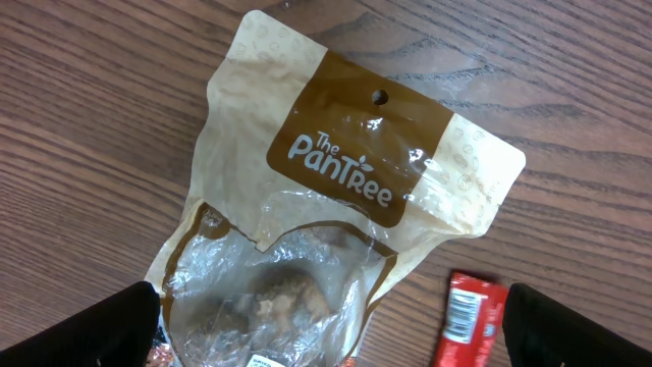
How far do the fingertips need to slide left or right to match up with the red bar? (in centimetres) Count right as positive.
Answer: 8.3
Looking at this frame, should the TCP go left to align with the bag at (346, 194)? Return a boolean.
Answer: false
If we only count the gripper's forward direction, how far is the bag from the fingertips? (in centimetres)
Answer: 6.5
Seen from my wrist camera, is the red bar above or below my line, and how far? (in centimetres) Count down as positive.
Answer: 8.4
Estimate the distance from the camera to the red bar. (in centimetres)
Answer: 19.4
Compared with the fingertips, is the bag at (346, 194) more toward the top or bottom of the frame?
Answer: top
